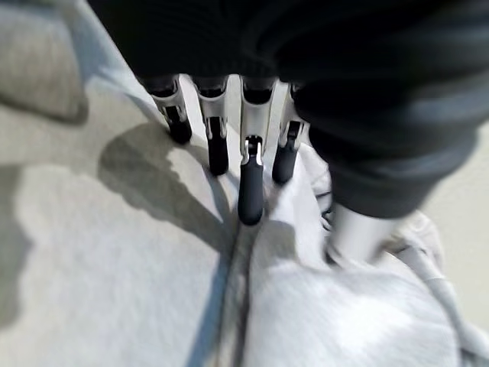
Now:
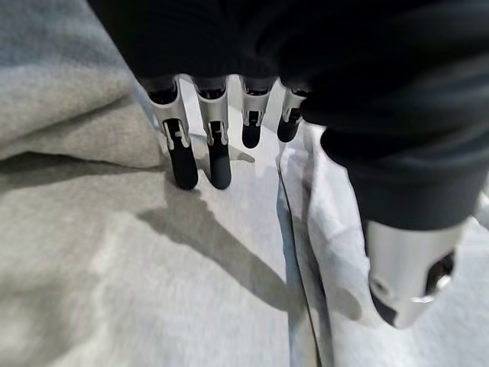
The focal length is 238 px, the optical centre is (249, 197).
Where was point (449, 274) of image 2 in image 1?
moved
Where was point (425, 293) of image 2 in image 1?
moved
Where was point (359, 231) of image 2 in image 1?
[303, 270]
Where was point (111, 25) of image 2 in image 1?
on the gripper
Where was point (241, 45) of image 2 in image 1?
on the gripper
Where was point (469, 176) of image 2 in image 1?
on the gripper
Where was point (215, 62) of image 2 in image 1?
on the gripper
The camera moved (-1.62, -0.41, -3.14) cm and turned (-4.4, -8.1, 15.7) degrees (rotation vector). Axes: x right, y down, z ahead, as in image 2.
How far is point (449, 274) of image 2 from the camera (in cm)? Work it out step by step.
In image 1: it moved, so can't triangulate
Estimated depth ≈ 7.1 cm
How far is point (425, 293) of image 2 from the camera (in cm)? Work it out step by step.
In image 1: it moved, so can't triangulate
Estimated depth ≈ 7.5 cm
